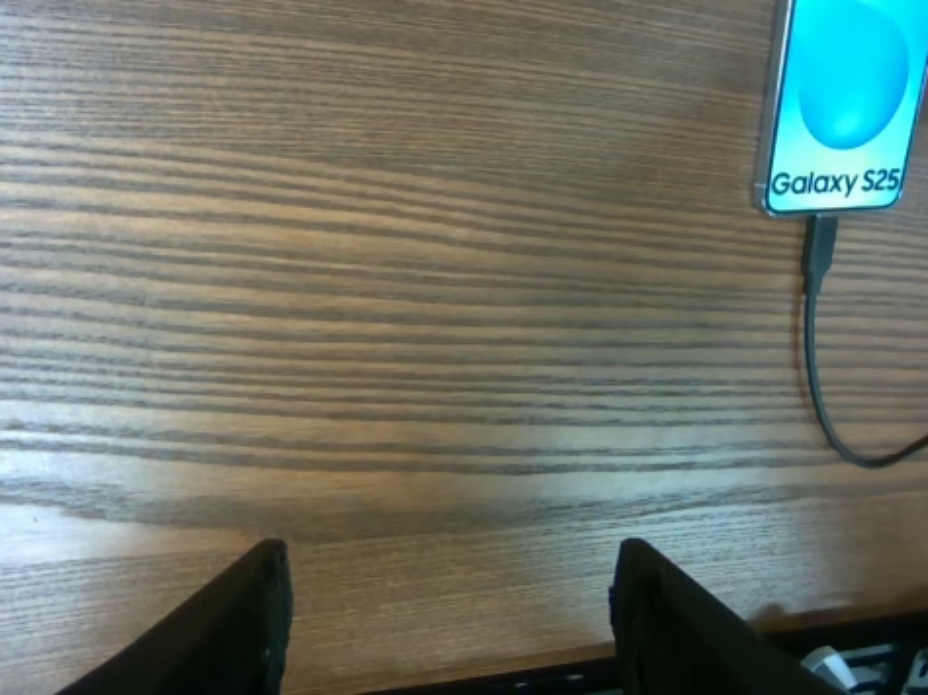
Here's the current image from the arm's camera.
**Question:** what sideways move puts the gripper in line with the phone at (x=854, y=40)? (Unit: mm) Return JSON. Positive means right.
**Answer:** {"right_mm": 154}

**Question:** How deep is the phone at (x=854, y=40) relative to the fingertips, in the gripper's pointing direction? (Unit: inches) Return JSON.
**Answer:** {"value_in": 7.9}

